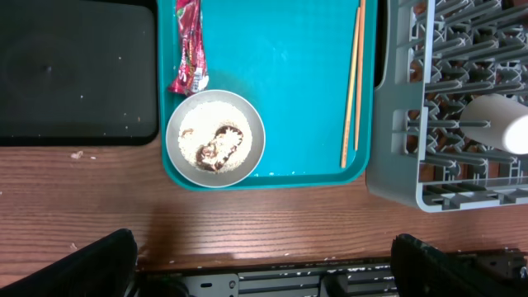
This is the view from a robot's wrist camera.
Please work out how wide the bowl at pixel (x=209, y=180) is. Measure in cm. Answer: Approximately 12.2 cm.
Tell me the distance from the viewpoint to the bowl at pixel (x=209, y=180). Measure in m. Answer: Depth: 0.342 m.
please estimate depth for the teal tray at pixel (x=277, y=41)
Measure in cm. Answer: 37.8 cm, roughly.
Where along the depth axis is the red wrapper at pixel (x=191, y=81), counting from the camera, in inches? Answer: It's 12.6 in away.
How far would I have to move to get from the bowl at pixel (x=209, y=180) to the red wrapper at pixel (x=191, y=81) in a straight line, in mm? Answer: The distance is about 124 mm.
